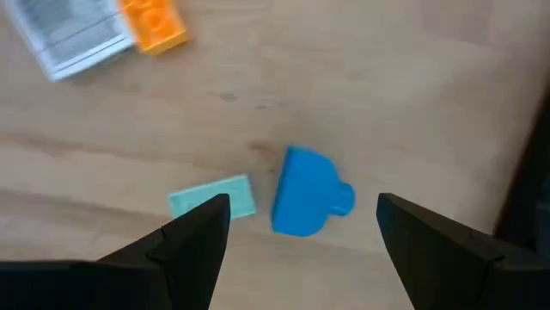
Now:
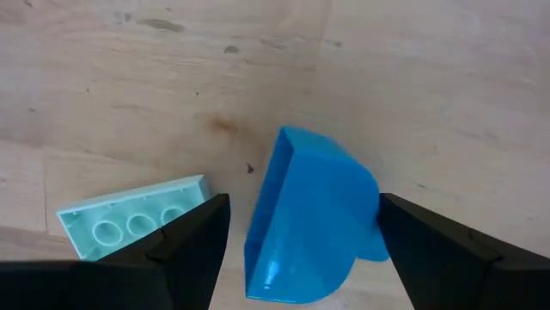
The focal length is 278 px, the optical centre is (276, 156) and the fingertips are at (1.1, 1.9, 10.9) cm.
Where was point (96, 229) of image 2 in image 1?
[186, 206]
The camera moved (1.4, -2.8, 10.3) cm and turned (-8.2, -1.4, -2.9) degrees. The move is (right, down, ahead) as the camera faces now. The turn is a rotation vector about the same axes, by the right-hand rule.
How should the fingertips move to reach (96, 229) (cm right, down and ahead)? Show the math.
Same point in image 1: (186, 206)
Lens distortion: small
Without the rotation = (186, 206) rotated by (8.2, 1.4, 2.9) degrees = (193, 161)
Disparity in x = 193 - 96 = 97 px
Pixels from centre = 193 - 276 = -83 px
Depth = (focal length * move right - pixels from centre * move ahead) / disparity = (278 * 1.4 - (-83) * 10.3) / 97 = (389.2 - (-854.9)) / 97 = 1244.1 / 97 = 12.8 cm
Right of the camera = (x - centre x) * depth / focal length = (96 - 276) * 12.8 / 278 = -8.3 cm
Down from the camera = (y - centre y) * depth / focal length = (229 - 156) * 12.8 / 278 = 3.4 cm
From the fingertips = (right, down, depth) - fingertips = (-8.3, 3.4, 12.8) - (1.1, 1.9, 10.9) = (-9.4, 1.5, 1.9) cm
Between the fingers? no
